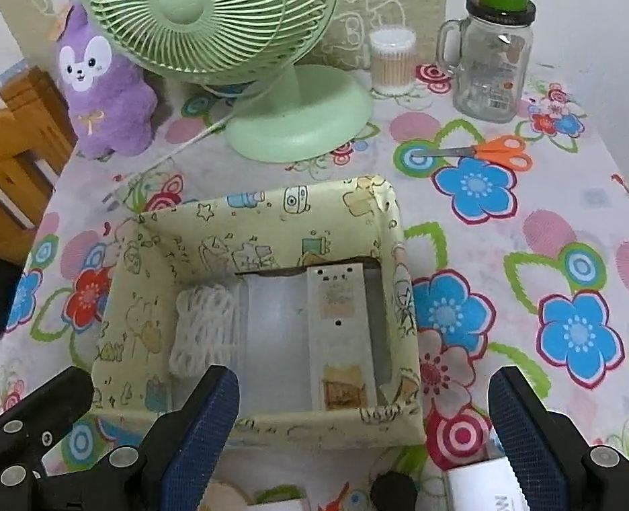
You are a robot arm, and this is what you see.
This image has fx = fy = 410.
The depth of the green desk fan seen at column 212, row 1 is 10 inches.
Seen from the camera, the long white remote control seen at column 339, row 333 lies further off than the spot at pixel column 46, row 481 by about 9 inches.
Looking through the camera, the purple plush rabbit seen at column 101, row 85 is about 17 inches away.
